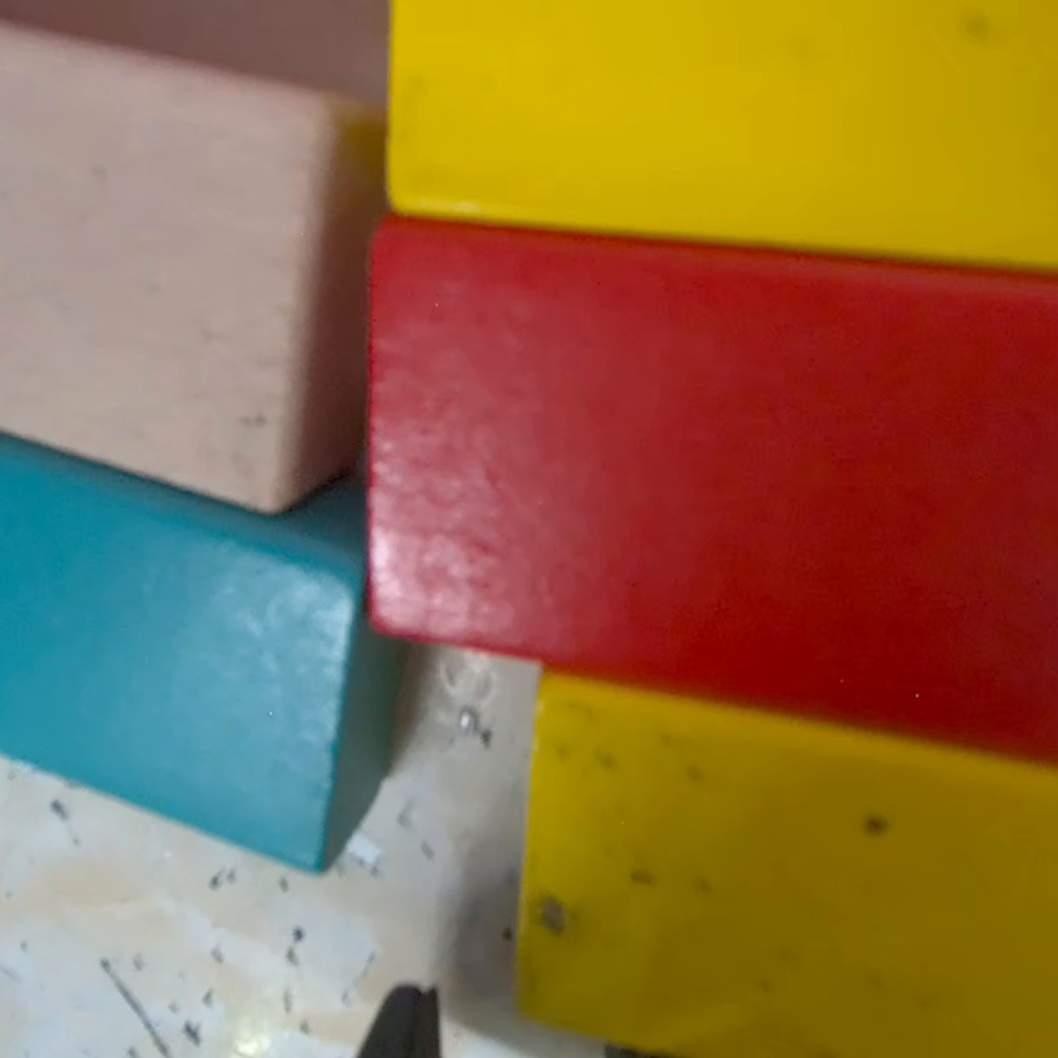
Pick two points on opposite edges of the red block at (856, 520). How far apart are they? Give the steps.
Physical size ≈ 2.9 cm
Opposite edges: (838, 719), (880, 263)
Size in pixels = sqrt((880 - 838)^2 + (719 - 263)^2) = 458 px
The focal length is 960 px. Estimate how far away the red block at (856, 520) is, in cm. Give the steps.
Distance = focal length * physical size / size in pixels = 960 * 2.9 / 458 = 6.1 cm
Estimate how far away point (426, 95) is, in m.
0.064
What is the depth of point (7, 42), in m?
0.071
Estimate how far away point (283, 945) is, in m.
0.107
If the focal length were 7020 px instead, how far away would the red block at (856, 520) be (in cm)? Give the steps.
Distance = focal length * physical size / size in pixels = 7020 * 2.9 / 458 = 44.4 cm
